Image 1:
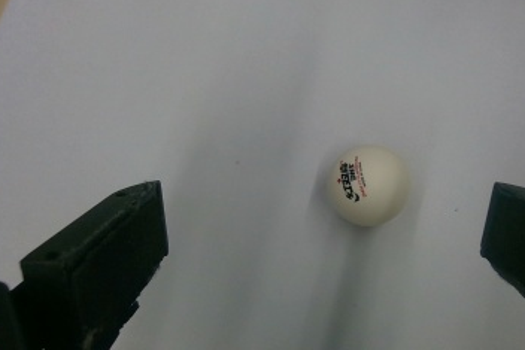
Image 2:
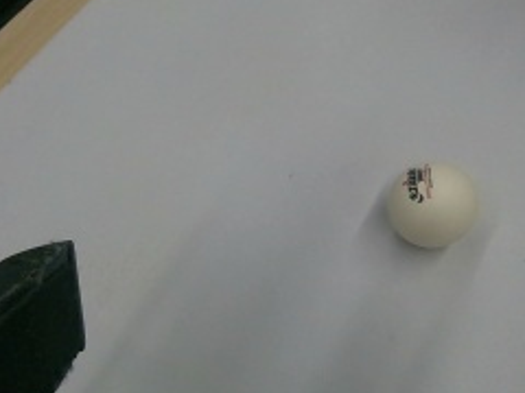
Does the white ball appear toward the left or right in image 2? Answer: Right.
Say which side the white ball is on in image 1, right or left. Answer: Right.
